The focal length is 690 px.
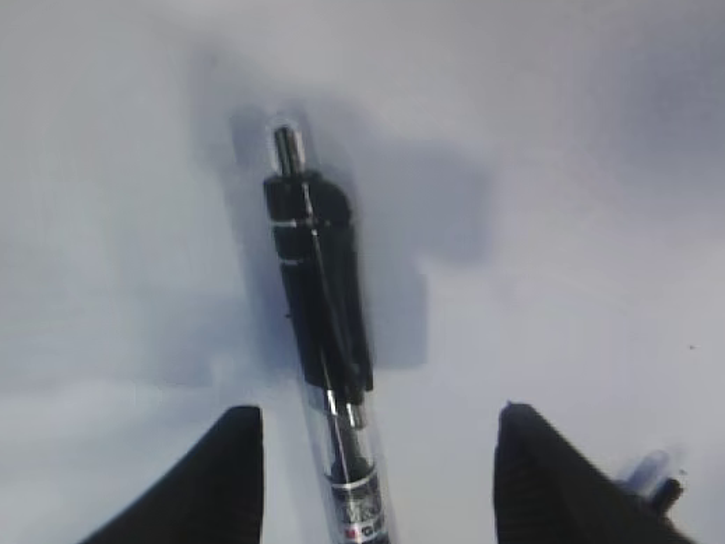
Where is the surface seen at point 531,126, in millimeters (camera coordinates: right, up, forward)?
(34, 29, 137)

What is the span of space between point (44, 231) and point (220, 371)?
0.145 ft

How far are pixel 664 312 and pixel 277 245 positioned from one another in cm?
8.7

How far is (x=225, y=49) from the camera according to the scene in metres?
0.127

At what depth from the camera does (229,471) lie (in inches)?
3.74

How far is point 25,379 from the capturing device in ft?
0.467

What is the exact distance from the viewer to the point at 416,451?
0.157 m

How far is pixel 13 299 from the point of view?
0.449ft

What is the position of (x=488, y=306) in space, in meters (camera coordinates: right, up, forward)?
(0.027, -0.008, 0.148)

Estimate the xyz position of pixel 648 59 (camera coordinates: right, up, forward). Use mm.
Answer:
(56, 42, 135)

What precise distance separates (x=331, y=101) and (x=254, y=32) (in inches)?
0.73

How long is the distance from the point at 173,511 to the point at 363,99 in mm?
82

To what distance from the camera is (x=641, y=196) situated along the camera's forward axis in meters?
0.144

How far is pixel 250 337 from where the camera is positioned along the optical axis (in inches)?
5.69

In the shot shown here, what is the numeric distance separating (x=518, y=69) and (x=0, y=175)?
10.0 centimetres

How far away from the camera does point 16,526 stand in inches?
6.00

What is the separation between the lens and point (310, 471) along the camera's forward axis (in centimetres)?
15.6

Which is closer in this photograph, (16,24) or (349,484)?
(16,24)

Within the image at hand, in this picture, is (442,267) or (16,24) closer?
(16,24)

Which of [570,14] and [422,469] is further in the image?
[422,469]
